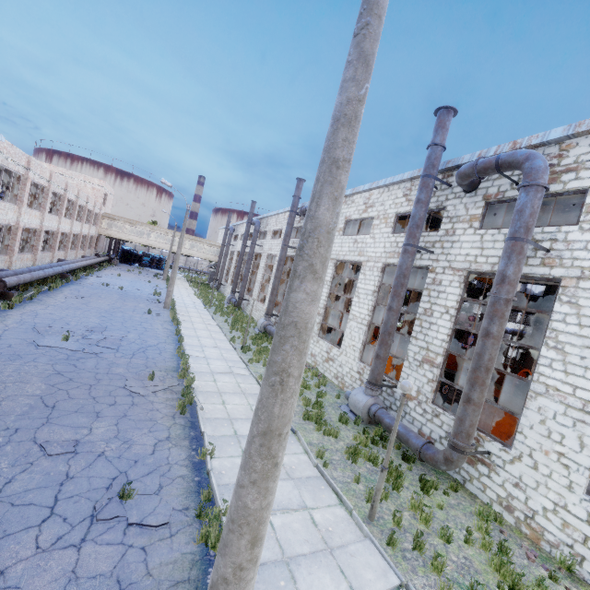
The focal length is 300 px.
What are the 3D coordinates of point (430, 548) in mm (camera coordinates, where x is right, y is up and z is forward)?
(3054, -5704, 6625)

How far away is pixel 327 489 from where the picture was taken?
775cm

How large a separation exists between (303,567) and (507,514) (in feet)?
21.4

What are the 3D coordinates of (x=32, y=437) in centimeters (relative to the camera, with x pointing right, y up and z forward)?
(-627, -340, 705)

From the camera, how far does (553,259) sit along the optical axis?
27.7ft

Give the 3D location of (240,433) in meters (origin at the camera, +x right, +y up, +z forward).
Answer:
(-1.73, -4.37, 9.30)

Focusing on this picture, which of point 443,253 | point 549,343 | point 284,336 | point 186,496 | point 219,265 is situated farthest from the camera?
point 219,265

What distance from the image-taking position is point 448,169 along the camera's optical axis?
12164mm

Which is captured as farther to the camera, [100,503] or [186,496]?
[186,496]

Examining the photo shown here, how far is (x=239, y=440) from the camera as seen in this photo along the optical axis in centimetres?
895

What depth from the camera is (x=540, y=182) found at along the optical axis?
804 cm

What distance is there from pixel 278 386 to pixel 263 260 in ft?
96.3

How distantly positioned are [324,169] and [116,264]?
55.5 meters

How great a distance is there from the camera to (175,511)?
6.00 meters

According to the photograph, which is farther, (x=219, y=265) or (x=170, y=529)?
(x=219, y=265)

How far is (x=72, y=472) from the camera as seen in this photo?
20.8 ft

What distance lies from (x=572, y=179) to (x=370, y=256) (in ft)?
27.7

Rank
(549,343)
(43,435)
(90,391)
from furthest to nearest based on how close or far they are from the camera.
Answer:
(90,391) → (549,343) → (43,435)

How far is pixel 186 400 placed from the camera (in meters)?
9.99

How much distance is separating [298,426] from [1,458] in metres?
7.82

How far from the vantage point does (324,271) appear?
9.65 ft

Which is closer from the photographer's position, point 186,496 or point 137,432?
point 186,496

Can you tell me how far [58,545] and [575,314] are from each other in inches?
481
